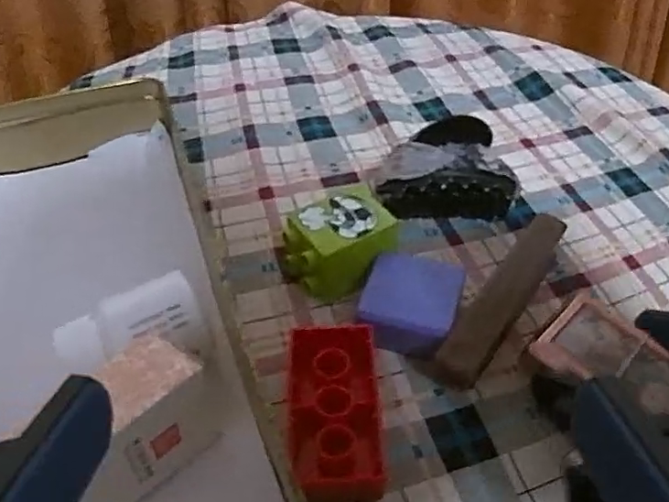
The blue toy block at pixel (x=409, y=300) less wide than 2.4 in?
yep

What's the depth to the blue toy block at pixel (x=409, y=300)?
22.2 cm from the camera.

